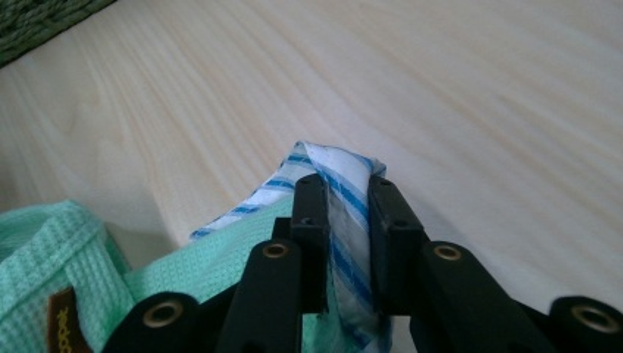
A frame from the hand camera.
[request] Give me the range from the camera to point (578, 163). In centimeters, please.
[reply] About 13.7 cm from the camera.
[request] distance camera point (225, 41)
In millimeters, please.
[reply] 198 mm from the camera.
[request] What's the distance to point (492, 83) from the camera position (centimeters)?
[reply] 15.9 cm, roughly.
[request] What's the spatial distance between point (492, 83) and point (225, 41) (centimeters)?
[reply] Around 15.4 cm, point to point.
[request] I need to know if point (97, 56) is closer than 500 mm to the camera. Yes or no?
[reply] Yes
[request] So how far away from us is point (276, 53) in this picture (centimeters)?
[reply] Depth: 18.8 cm.
